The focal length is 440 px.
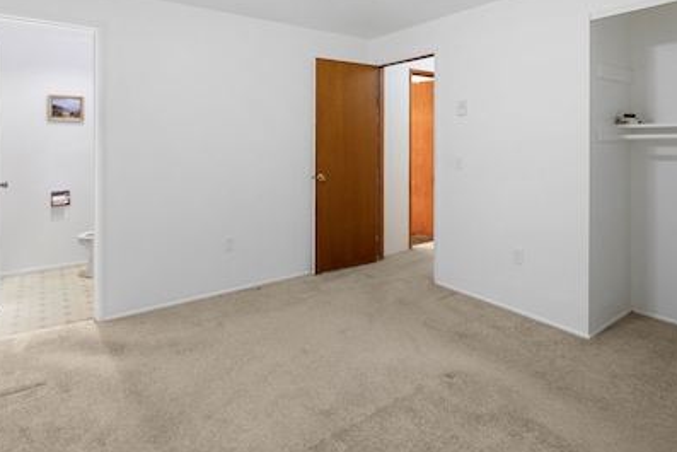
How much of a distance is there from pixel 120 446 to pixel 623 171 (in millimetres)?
3567

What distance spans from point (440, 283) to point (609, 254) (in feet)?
4.52

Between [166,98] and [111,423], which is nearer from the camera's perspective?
[111,423]

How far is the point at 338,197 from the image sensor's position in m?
4.51

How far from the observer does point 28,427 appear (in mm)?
2071

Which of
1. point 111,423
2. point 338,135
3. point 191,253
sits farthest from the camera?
point 338,135

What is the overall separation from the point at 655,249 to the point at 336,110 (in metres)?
2.91

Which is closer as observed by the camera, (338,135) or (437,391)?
(437,391)

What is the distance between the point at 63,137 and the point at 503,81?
4511mm

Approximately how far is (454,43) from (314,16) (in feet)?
4.03

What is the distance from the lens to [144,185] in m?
3.40

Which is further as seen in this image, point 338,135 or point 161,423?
point 338,135

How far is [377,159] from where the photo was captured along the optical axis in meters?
4.81

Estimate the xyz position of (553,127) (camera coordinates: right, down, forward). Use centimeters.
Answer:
(149, -71, 308)

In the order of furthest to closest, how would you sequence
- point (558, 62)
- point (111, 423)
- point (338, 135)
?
point (338, 135), point (558, 62), point (111, 423)

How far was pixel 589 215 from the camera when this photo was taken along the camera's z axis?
2.97m

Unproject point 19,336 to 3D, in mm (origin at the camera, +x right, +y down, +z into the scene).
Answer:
(-2150, 727, 3027)

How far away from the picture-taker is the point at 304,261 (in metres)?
4.42

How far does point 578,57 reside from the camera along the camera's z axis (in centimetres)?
288

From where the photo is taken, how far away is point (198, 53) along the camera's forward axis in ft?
11.6

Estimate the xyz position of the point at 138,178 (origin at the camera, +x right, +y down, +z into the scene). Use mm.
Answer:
(-1536, -384, 3366)

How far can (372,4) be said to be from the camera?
3.40 m

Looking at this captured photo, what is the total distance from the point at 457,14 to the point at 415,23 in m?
0.46
